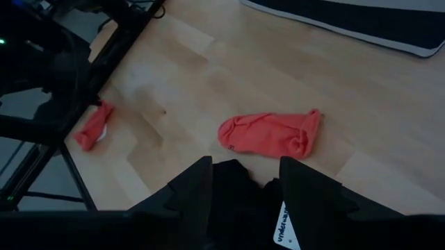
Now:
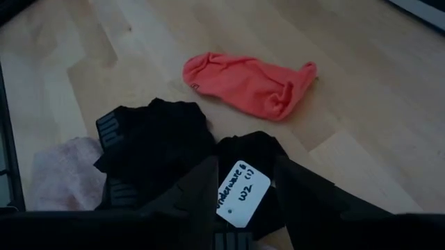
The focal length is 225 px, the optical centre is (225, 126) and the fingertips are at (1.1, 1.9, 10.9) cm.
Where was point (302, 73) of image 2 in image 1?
[310, 119]
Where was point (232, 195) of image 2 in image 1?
[288, 228]
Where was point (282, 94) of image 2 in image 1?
[300, 137]
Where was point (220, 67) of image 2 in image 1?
[245, 127]
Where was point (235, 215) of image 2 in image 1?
[294, 243]
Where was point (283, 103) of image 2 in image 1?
[303, 144]
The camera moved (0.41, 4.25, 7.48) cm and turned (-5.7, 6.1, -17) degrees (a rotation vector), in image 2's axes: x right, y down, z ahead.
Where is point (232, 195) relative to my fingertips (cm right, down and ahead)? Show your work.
Same point in image 1: (288, 228)
Lens distortion: small
Without the rotation = (288, 228) rotated by (5.7, -6.1, 17) degrees = (234, 211)
Parallax in y = 211 − 195 = 16 px
Pixels from centre = 211 − 126 = 85 px
Depth = (focal length × move down − pixels from centre × move ahead) ÷ parallax = (225 × 4.25 − 85 × 7.48) ÷ 16 = (956.25 − 635.8) ÷ 16 = 320.45 ÷ 16 = 20.0 cm
Right of the camera = (x − centre x) × depth ÷ focal length = (232 − 225) × 20.0 ÷ 225 = 0.6 cm
Down from the camera = (y − centre y) × depth ÷ focal length = (195 − 126) × 20.0 ÷ 225 = 6.1 cm
From the fingertips = (right, down, depth) − fingertips = (0.6, 6.1, 20.0) − (1.1, 1.9, 10.9) = (-0.5, 4.2, 9.1) cm
Would closing now pinch that exact spot? no
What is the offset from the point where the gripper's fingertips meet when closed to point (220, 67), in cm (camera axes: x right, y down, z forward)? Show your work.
Same point in image 1: (245, 127)
Lens distortion: small
Without the rotation = (245, 127) rotated by (5.7, -6.1, 17) degrees = (223, 107)
Parallax in y = 107 − 67 = 40 px
Pixels from centre = 107 − 126 = -19 px
Depth = (focal length × move down − pixels from centre × move ahead) ÷ parallax = (225 × 4.25 − (-19) × 7.48) ÷ 40 = (956.25 − (-142.12)) ÷ 40 = 1098.37 ÷ 40 = 27.5 cm
Right of the camera = (x − centre x) × depth ÷ focal length = (220 − 225) × 27.5 ÷ 225 = -0.6 cm
Down from the camera = (y − centre y) × depth ÷ focal length = (67 − 126) × 27.5 ÷ 225 = -7.2 cm
From the fingertips = (right, down, depth) − fingertips = (-0.6, -7.2, 27.5) − (1.1, 1.9, 10.9) = (-1.7, -9.1, 16.6) cm
Would closing now pinch that exact spot? no
